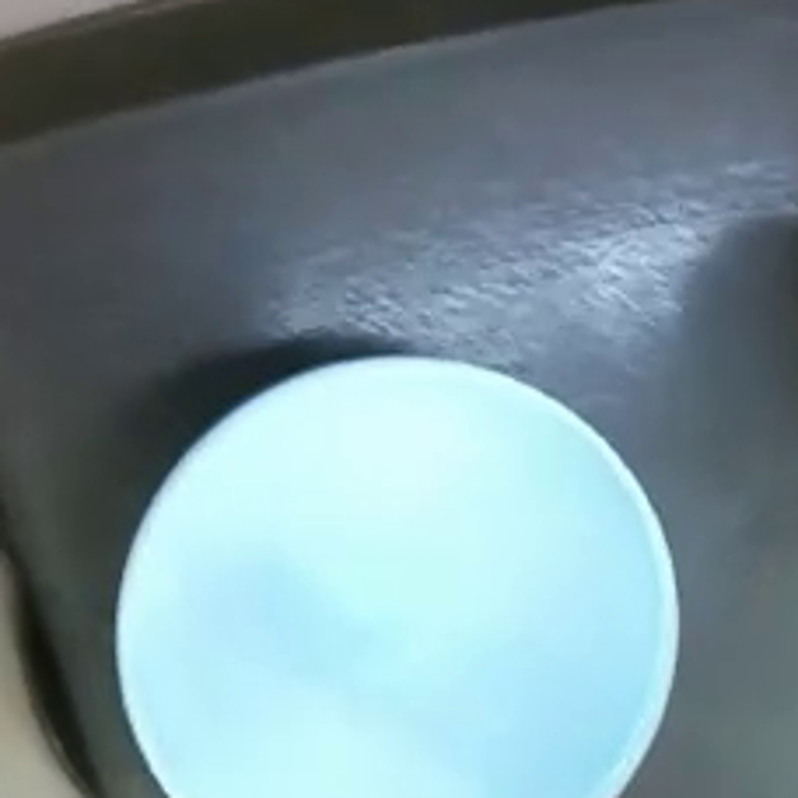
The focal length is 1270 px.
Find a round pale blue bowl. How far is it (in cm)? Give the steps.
Pixel: (400, 596)
Opposite edges: (117, 631), (677, 631)
Span in the image = 677 − 117 = 560 px
Real span ≈ 11.5 cm
Depth = focal length × real span ÷ span in the image = 1270 × 11.5 ÷ 560 = 26.1 cm
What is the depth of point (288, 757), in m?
0.268
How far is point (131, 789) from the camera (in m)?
0.298
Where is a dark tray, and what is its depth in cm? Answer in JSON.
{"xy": [666, 162], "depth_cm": 30.4}
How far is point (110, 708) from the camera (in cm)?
29.4
